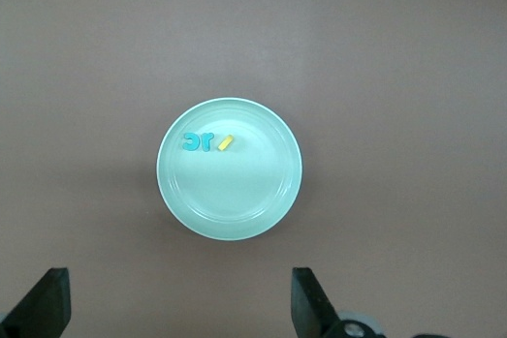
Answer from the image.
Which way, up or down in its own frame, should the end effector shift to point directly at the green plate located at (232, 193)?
In gripper coordinates, pointing straight at the green plate located at (232, 193) requires the gripper to move down.
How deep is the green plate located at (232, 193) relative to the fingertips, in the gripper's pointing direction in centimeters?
That'd be 36.6 centimetres.
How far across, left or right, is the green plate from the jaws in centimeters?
4.7 centimetres right to line up with the green plate.
